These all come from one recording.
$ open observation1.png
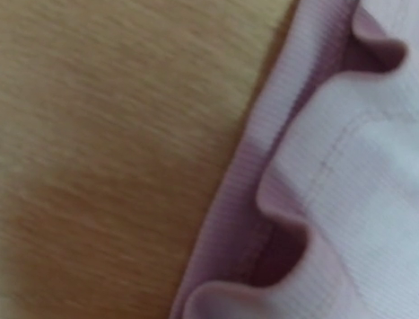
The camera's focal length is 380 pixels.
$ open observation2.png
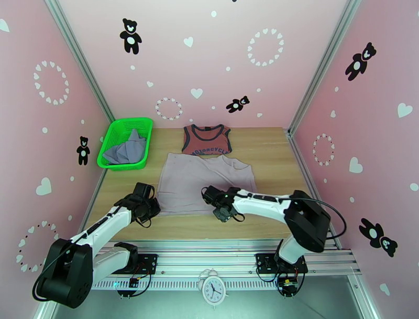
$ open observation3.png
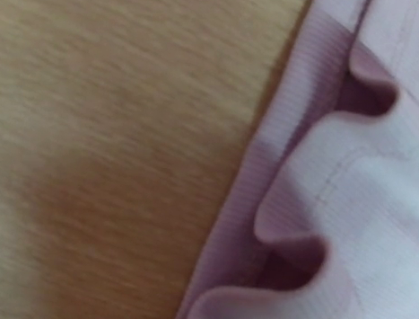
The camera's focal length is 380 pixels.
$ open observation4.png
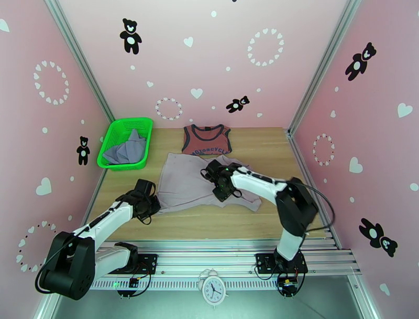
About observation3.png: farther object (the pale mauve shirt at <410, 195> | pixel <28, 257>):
The pale mauve shirt at <410, 195>
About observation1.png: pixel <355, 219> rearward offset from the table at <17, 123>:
0.030m
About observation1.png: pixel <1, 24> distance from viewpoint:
0.065m
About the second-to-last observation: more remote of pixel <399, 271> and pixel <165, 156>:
Pixel <399, 271>
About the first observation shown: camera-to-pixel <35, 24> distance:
0.067m
